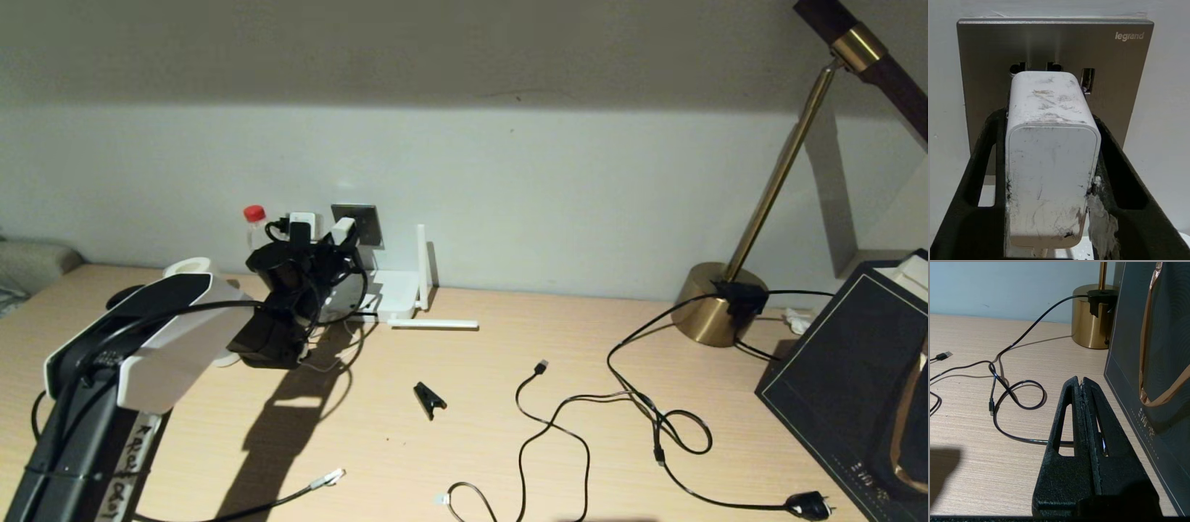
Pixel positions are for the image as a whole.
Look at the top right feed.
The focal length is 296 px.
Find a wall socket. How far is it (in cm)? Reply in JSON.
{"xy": [1117, 83], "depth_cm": 15.1}
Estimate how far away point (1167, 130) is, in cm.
18.1
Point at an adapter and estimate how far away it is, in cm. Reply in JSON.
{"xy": [1051, 159], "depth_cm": 9.6}
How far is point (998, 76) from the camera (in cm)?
14.5
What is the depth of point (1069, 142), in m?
0.093
